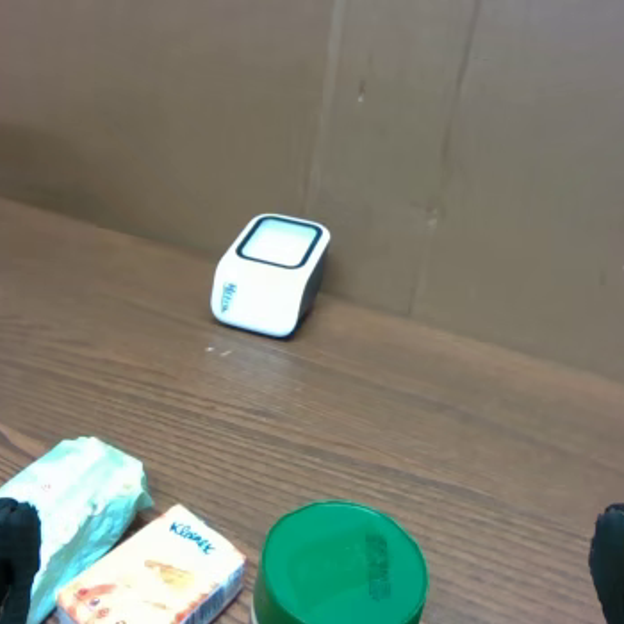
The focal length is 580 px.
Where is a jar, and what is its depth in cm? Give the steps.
Pixel: (341, 580)
Endpoints: (259, 571), (426, 571)
Apparent span = 426 − 259 = 167 px
Physical span ≈ 6.4 cm
Distance from the camera = focal length × physical span ÷ apparent span = 580 × 6.4 ÷ 167 = 22.2 cm
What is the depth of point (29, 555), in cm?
9.4
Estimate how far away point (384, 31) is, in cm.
56.9
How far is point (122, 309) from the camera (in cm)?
57.7
